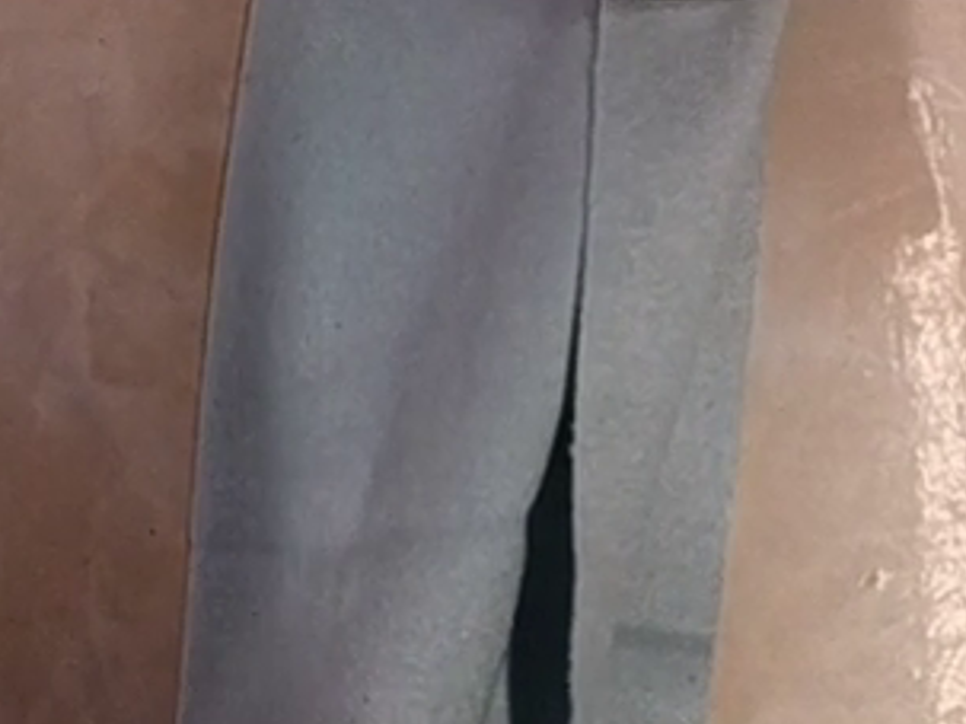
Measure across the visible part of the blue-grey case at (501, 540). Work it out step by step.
True size ≈ 5.4 cm
Opposite edges: (197, 506), (726, 565)
Apparent size = √((726 − 197)² + (565 − 506)²) = 532 px
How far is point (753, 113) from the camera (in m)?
0.10
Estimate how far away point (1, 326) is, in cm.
11.5
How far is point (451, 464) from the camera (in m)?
0.10
